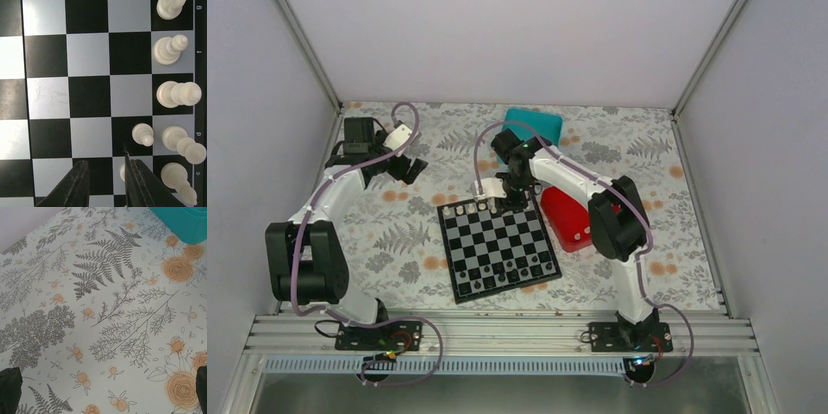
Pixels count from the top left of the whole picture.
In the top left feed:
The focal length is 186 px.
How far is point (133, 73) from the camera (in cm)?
14.0
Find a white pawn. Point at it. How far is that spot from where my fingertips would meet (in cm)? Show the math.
Where the fingertips would meet: at (111, 171), depth ≈ 9.5 cm
White pawn: at (143, 134), depth ≈ 13.5 cm
Ahead = object depth - fingertip depth = 13.5 - 9.5 = 4.0 cm
Right of the fingertips ≈ 2.4 cm
Down from the fingertips ≈ -1.3 cm
Straight-line distance = √(ahead² + right² + down²) = √(4.0² + 2.4² + (-1.3)²) = 4.8 cm
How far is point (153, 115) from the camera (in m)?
0.142
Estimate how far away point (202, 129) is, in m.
0.144
